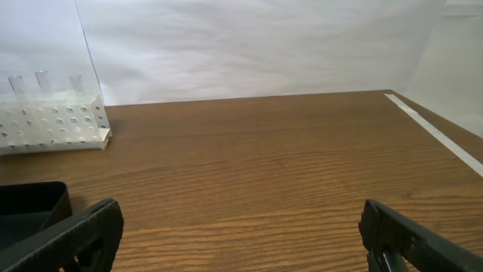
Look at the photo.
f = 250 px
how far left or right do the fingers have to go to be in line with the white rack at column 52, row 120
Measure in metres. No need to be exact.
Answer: 0.33 metres to the left
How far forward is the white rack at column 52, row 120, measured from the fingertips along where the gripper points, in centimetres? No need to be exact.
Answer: ~26 centimetres
